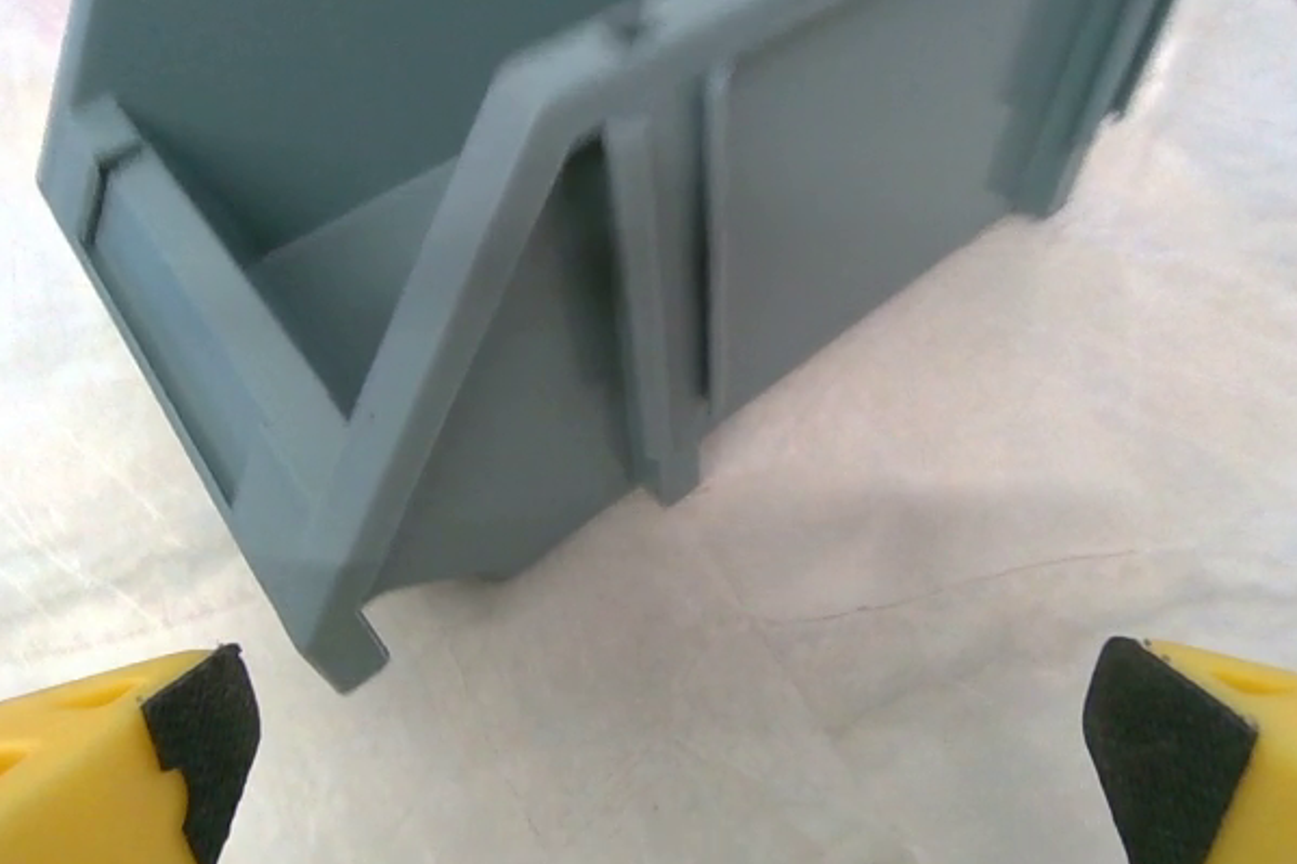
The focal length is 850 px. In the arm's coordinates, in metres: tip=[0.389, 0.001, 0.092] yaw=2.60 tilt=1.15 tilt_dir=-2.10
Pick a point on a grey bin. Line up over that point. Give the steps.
Grey bin: pixel (466, 167)
Where the gripper would land: (684, 840)
Gap right in the picture ≈ -0.023 m
Gap up in the picture ≈ 0.052 m
Picture right, in the arm's axes = (cos(yaw), sin(yaw)) = (cos(2.60), sin(2.60)) = (-0.857, 0.516)
Picture up, in the arm's axes = (-sin(yaw), cos(yaw)) = (-0.516, -0.857)
Move = gap right * picture right + gap up * picture up = -0.023 * (-0.857, 0.516) + 0.052 * (-0.516, -0.857) = (-0.007, -0.056) m
New position = tip + move = (0.389, 0.001) + (-0.007, -0.056) = (0.382, -0.055) m
Length of the move = sqrt((-0.007)^2 + (-0.056)^2) = 0.056 m
Lined up already (within 0.02 m)? 0.056 >= 0.02, so no
